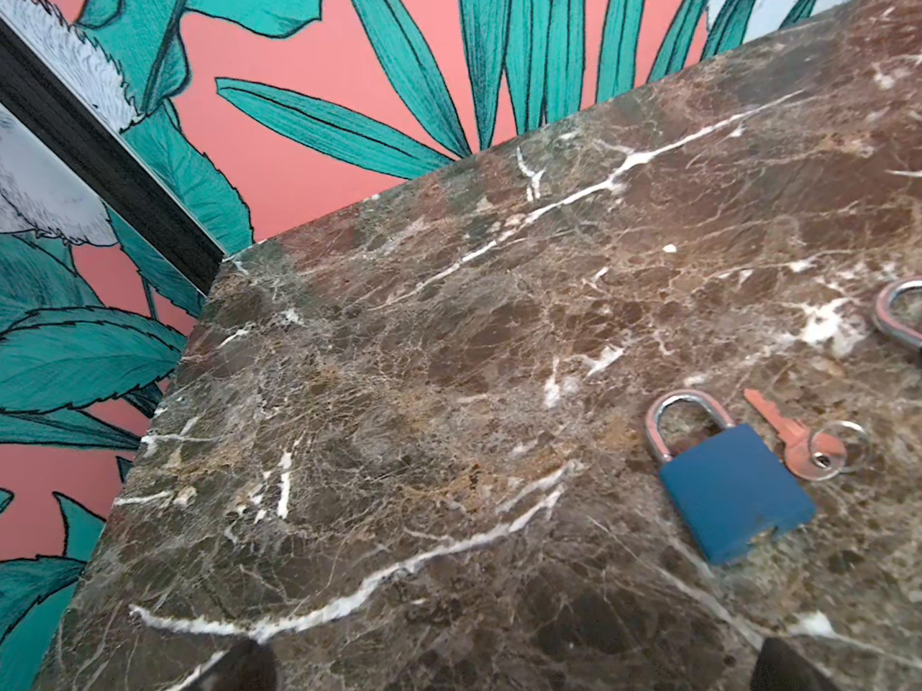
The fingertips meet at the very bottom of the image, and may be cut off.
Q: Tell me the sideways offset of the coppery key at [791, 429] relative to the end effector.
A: 10.6 centimeters right
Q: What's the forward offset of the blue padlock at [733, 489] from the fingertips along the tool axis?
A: 7.0 centimeters
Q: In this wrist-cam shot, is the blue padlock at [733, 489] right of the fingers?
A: yes
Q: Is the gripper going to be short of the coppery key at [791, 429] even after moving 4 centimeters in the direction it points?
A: yes
